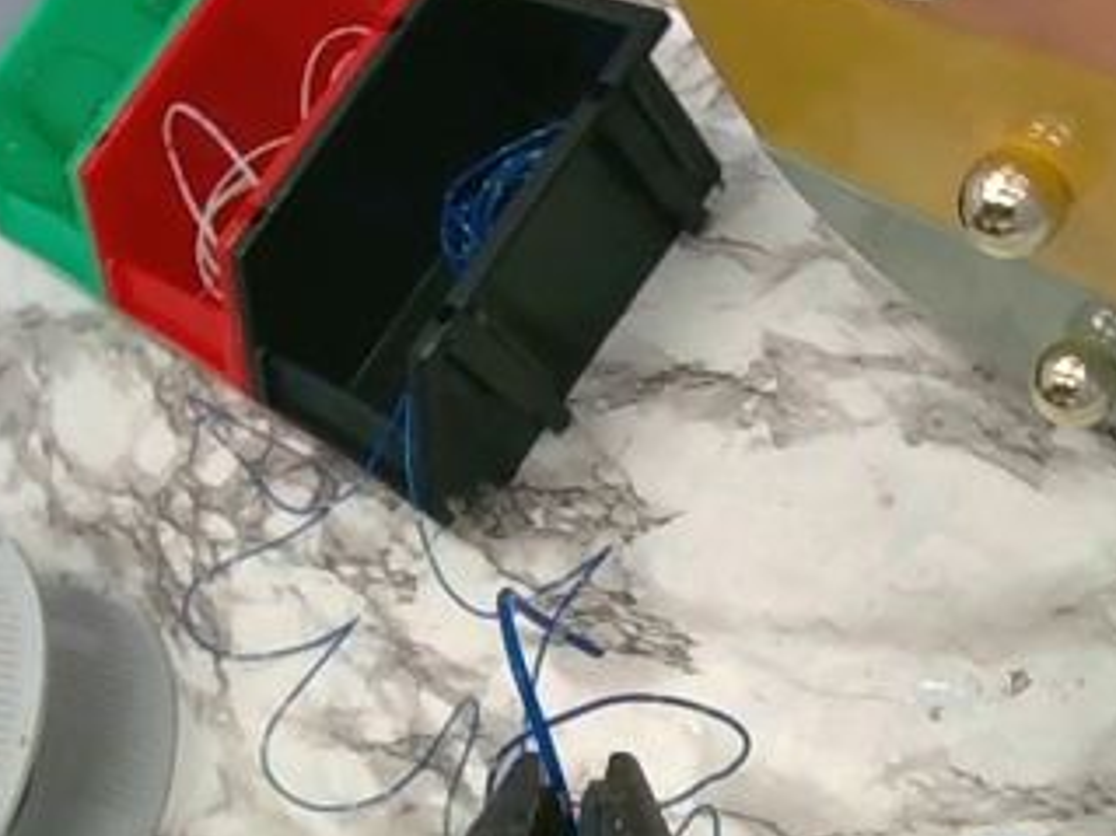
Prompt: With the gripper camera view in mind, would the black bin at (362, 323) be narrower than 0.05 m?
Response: Nope

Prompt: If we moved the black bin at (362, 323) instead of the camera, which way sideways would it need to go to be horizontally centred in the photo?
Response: Right

